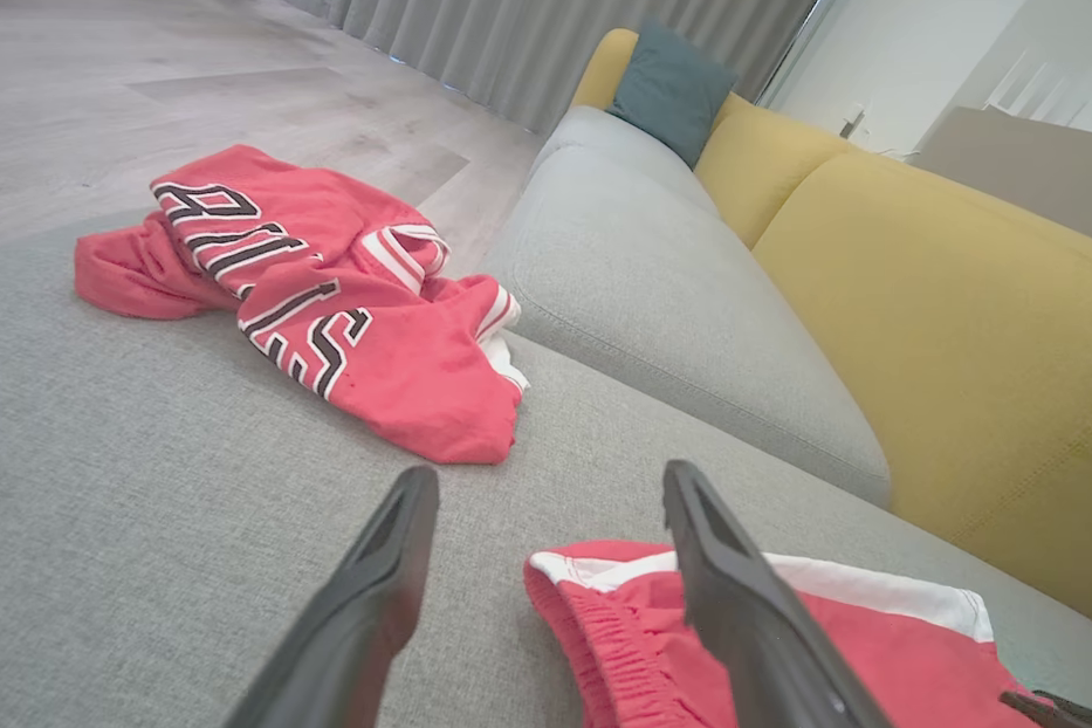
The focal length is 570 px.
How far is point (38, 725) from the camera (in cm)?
13.9
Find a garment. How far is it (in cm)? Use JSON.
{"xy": [280, 244], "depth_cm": 27.5}
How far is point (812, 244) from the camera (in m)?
1.25
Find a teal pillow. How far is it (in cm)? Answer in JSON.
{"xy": [674, 82], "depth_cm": 241.7}
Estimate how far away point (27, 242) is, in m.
0.28
